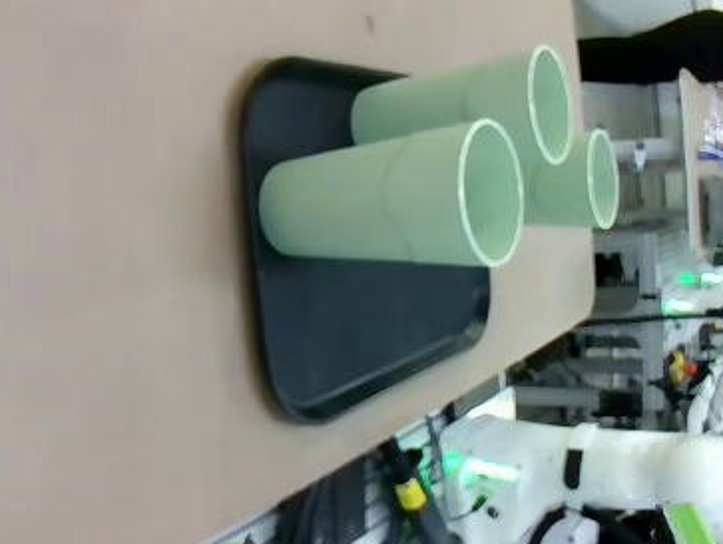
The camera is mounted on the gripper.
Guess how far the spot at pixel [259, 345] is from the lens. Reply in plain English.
About 0.489 m.
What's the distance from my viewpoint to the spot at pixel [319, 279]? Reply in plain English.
Roughly 0.538 m from the viewpoint.
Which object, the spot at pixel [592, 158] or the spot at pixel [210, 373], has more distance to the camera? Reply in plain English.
The spot at pixel [592, 158] is further.
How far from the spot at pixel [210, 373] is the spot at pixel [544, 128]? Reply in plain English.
0.307 m or so.
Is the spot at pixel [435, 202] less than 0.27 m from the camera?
no
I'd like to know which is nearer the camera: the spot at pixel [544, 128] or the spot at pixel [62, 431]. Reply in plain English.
That's the spot at pixel [62, 431].
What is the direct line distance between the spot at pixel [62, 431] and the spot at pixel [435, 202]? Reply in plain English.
I get 0.237 m.
